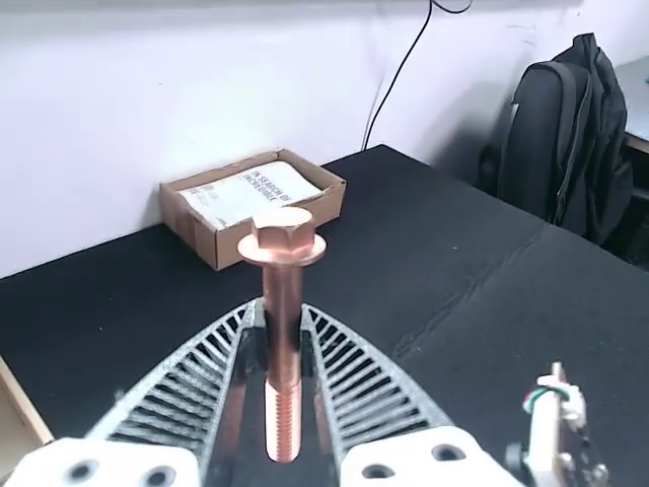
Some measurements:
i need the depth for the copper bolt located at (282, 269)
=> 11.5cm.
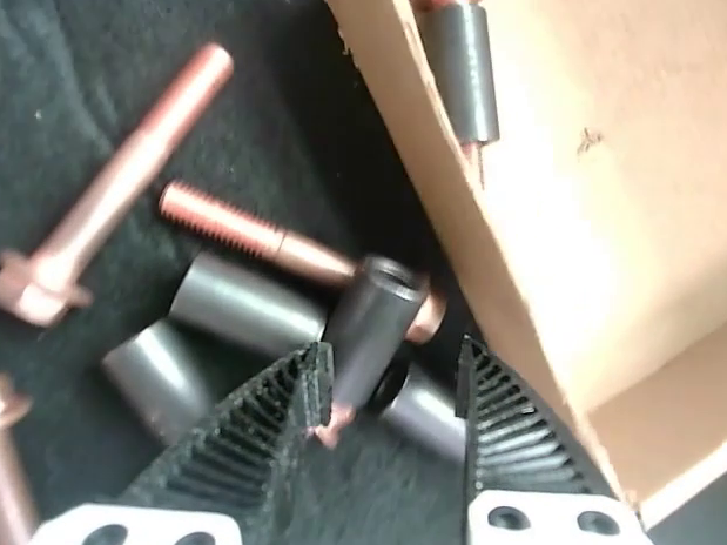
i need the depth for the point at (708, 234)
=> 16.3cm.
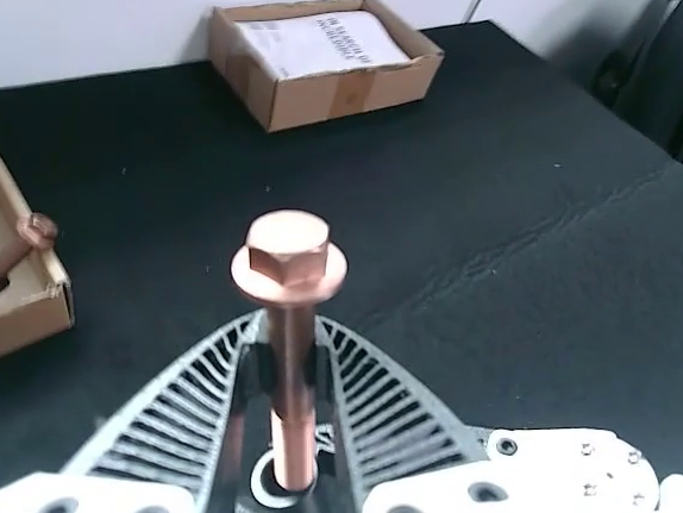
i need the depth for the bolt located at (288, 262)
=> 9.6cm.
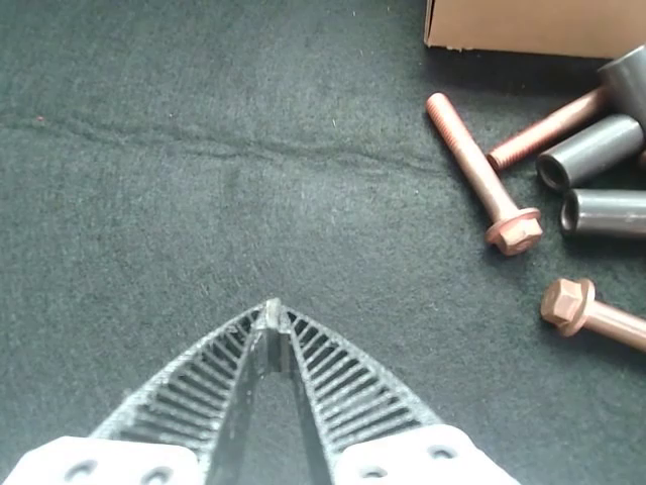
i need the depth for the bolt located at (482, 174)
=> 16.3cm.
